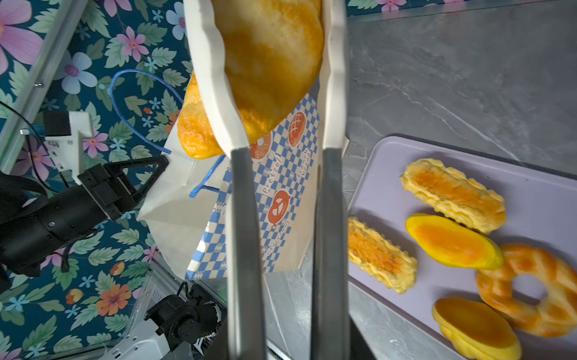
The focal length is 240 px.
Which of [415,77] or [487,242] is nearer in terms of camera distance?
[487,242]

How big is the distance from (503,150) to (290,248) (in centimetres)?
37.5

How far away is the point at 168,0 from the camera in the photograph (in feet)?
2.062

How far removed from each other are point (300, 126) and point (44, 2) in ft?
1.836

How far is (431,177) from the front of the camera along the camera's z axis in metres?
0.376

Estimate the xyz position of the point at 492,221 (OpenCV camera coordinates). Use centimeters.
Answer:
(27.9, 5.4, 32.6)

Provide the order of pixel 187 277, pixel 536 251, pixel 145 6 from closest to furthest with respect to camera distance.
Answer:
1. pixel 187 277
2. pixel 536 251
3. pixel 145 6

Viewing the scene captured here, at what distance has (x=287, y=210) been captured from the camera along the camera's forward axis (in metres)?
0.387

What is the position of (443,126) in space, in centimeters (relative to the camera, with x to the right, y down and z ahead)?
(27.6, -9.0, 42.6)

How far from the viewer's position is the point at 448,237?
1.134 feet

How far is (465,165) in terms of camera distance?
39.2cm

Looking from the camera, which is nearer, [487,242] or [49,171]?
[487,242]

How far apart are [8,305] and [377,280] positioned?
780mm

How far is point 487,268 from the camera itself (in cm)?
31.5

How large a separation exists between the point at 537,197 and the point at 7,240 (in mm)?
673

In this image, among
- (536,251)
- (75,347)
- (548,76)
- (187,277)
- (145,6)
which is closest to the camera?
(187,277)

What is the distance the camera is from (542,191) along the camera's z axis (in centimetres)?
33.8

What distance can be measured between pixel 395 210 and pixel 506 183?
16.0 centimetres

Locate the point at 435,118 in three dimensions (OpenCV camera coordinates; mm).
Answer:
(269, -105, 436)

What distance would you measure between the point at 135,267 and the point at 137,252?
4.8 cm

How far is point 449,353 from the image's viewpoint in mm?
346

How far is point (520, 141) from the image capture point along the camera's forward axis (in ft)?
1.200
